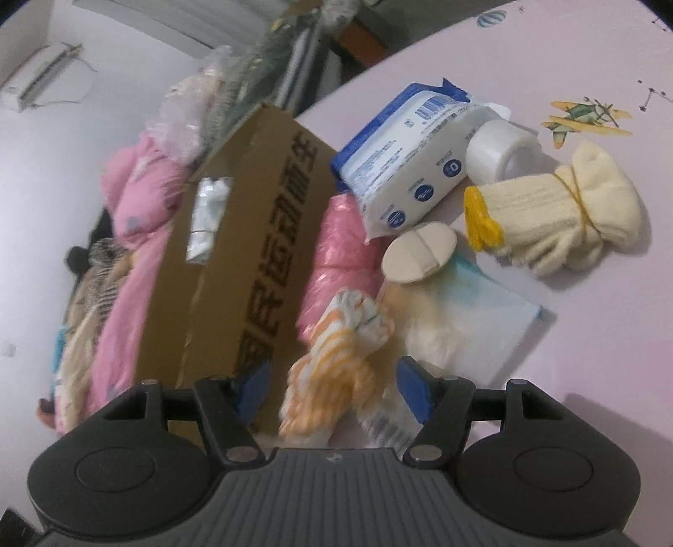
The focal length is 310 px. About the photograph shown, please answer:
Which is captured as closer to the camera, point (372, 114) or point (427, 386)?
point (427, 386)

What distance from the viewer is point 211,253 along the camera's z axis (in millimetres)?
203

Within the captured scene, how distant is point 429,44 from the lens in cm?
27.9

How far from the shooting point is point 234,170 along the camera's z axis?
36.1 centimetres

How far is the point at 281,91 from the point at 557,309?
26.93 inches

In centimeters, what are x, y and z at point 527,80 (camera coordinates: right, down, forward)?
(15.4, -16.7, 17.5)

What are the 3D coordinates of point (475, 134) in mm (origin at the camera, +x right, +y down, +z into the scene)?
(85, -93, 161)

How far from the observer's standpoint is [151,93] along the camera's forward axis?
2.20 metres

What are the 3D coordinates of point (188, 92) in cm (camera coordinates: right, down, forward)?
(-37.2, -49.8, 62.2)

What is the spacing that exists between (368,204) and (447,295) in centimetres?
7.4

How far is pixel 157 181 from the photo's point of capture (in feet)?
2.02

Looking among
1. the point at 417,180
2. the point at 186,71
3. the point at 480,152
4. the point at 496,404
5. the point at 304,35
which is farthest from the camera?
the point at 186,71

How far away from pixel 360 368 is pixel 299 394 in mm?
42

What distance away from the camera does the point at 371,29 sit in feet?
3.95

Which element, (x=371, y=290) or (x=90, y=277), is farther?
(x=90, y=277)

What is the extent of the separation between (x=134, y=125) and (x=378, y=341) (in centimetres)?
299.9

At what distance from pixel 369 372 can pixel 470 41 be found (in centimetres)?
33.6

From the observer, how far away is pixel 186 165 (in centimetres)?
66.0

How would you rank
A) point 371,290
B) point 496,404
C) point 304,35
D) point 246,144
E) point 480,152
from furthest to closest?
1. point 304,35
2. point 246,144
3. point 371,290
4. point 480,152
5. point 496,404

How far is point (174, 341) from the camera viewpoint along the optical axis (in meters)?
0.36

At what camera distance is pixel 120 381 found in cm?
45.4

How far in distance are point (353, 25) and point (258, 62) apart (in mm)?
861
